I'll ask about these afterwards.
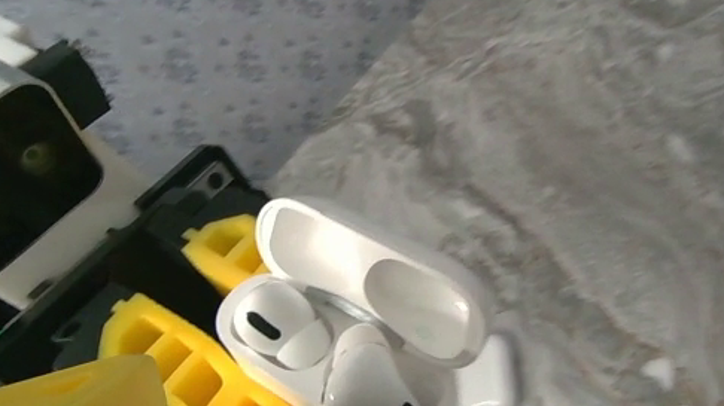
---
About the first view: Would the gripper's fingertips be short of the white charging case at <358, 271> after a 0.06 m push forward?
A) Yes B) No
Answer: B
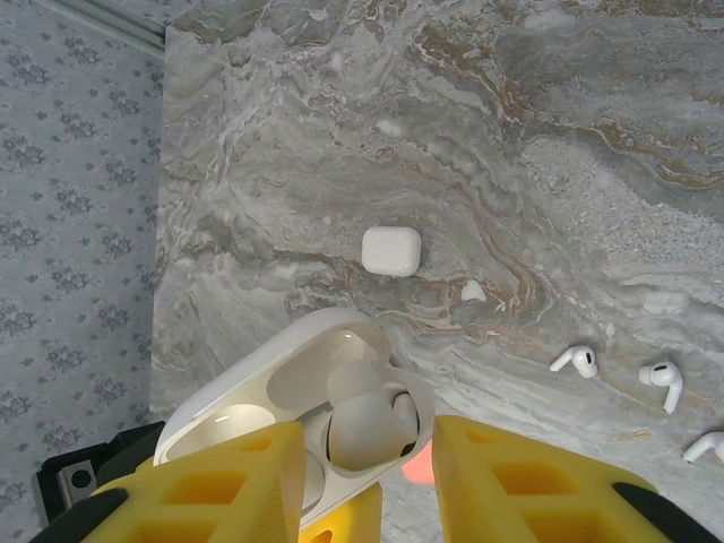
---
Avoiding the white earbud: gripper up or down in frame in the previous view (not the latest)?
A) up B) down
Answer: A
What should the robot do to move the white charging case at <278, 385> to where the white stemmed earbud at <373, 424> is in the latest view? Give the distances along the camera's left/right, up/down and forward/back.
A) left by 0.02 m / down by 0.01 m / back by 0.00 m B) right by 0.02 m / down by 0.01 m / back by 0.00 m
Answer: B
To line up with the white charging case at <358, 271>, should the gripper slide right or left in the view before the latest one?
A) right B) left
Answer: B
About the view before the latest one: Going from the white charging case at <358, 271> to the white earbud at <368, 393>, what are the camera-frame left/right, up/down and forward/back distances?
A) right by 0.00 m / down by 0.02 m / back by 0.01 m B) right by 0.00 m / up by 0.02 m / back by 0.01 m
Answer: A
